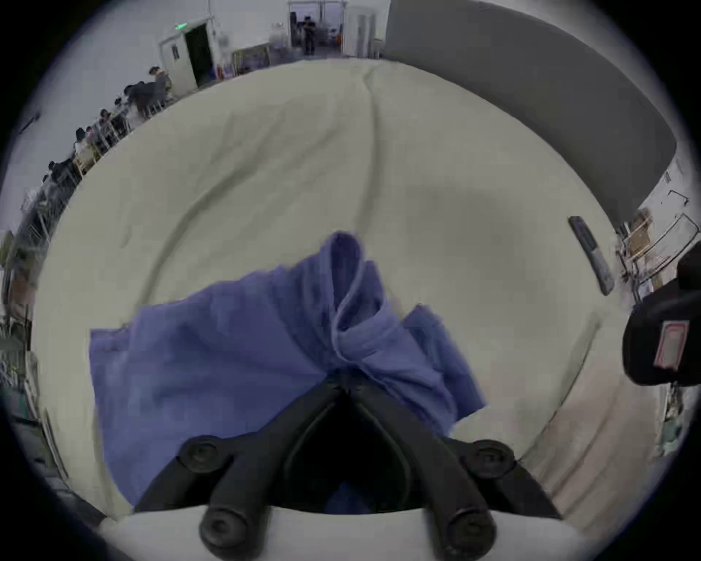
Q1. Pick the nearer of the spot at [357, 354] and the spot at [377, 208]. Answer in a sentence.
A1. The spot at [357, 354] is closest.

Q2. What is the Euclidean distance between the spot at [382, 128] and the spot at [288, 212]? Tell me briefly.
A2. Somewhere around 21.0 cm.

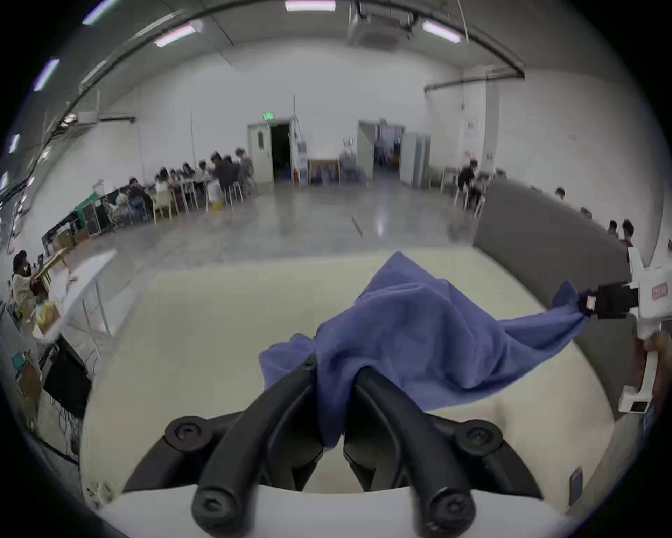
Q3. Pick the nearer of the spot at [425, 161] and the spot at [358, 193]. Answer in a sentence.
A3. The spot at [358, 193] is closest.

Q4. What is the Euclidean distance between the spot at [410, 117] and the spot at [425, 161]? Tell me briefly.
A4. Somewhere around 189.8 cm.

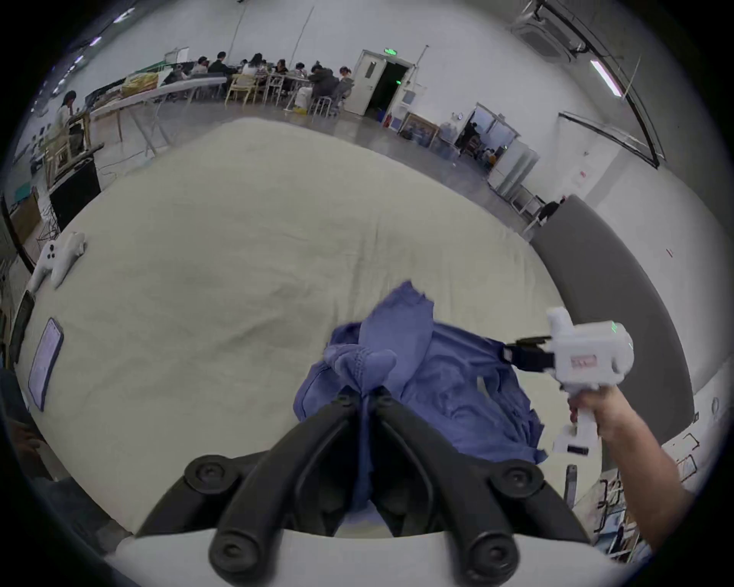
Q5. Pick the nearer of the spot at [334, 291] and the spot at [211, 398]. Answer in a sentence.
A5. The spot at [211, 398] is closest.

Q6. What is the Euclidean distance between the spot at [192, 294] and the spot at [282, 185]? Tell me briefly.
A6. Somewhere around 37.8 cm.

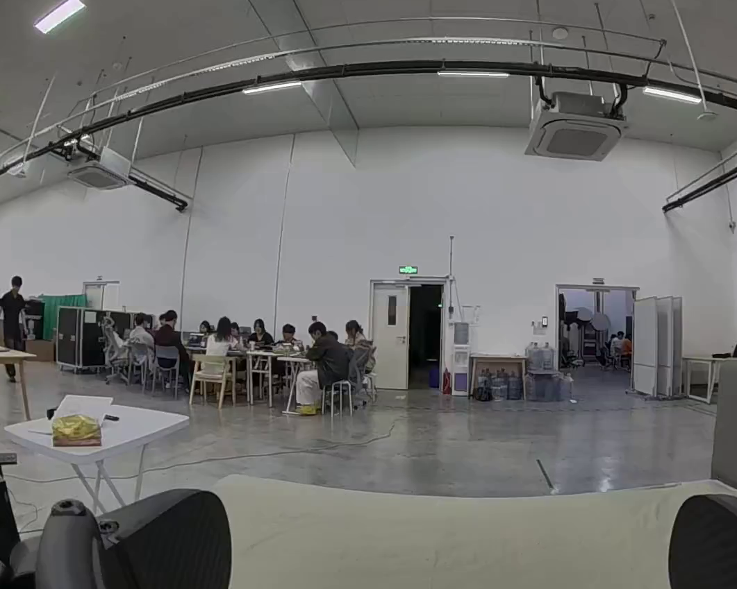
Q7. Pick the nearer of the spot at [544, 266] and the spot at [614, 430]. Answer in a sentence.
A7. The spot at [614, 430] is closest.

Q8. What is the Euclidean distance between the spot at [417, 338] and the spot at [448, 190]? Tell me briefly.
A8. Somewhere around 305.7 cm.

